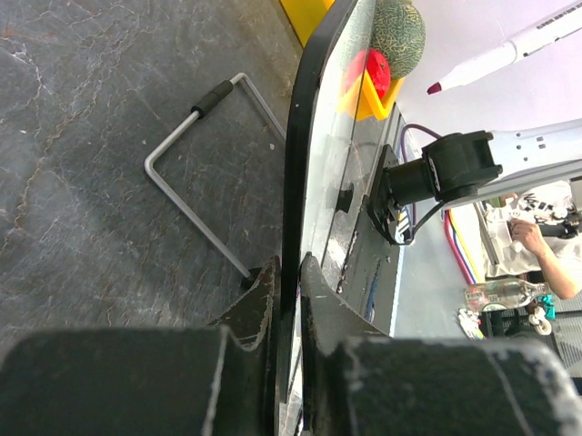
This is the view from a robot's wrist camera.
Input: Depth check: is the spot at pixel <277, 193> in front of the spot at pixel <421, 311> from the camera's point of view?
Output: Yes
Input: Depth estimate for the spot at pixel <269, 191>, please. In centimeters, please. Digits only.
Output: 31.0
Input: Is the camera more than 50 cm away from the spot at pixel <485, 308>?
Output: Yes
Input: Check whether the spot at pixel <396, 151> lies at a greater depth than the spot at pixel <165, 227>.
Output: Yes
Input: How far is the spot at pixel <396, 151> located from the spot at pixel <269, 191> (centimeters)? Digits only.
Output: 44.7
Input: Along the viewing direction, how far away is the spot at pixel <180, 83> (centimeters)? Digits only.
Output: 25.3
